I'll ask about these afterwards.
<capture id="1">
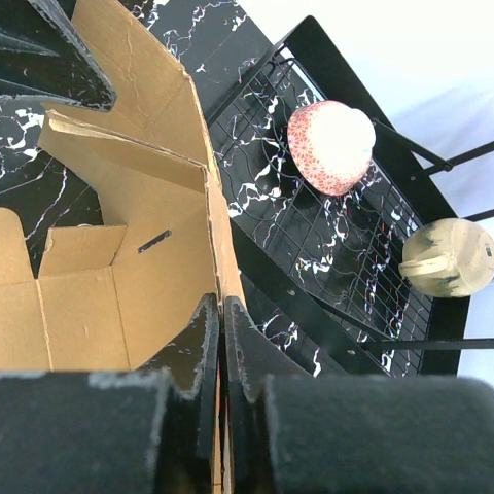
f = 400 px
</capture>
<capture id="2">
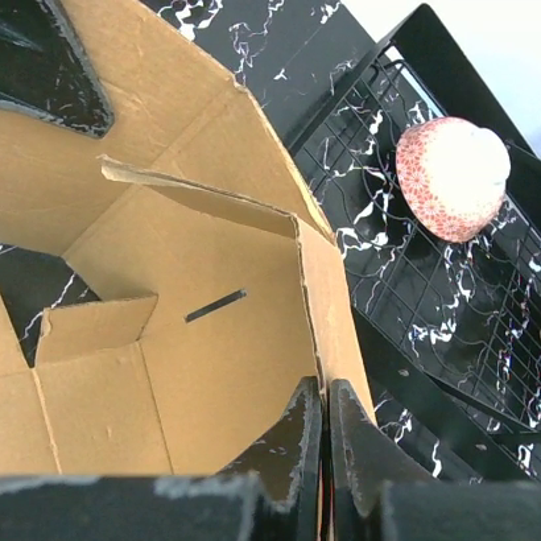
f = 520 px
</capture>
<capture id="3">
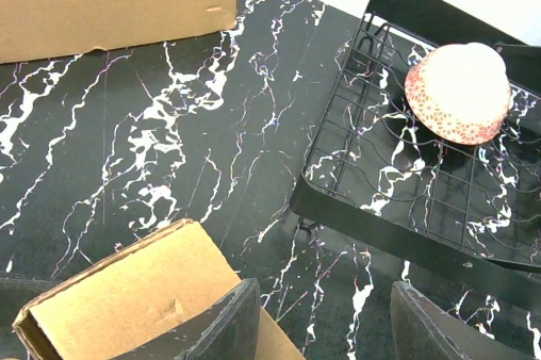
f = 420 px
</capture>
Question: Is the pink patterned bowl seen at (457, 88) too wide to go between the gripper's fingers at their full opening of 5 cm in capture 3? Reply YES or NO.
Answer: YES

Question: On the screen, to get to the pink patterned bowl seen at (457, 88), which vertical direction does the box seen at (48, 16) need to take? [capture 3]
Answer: down

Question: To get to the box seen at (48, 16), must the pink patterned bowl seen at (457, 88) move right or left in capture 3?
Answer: left

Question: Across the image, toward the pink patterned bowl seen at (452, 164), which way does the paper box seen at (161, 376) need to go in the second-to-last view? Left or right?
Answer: right

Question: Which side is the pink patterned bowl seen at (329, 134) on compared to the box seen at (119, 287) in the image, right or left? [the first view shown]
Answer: right

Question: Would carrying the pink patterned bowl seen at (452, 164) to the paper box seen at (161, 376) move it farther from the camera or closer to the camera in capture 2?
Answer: closer

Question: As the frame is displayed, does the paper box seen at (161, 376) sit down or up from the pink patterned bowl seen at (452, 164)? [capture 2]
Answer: down

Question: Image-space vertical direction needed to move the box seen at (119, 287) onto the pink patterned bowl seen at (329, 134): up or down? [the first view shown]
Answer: up

